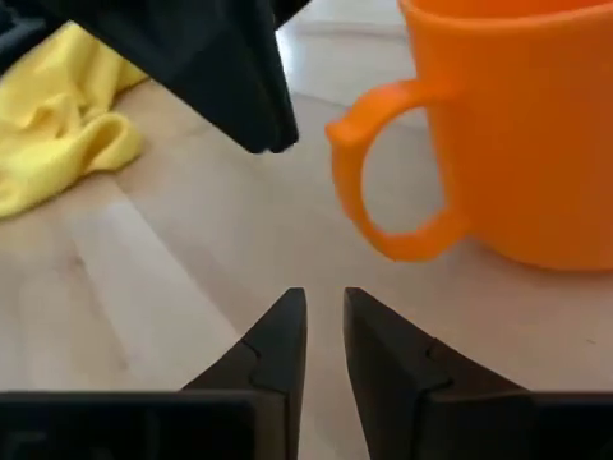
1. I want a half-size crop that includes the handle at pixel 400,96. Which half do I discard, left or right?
Left.
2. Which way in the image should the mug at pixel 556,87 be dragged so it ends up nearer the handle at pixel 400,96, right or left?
Left.
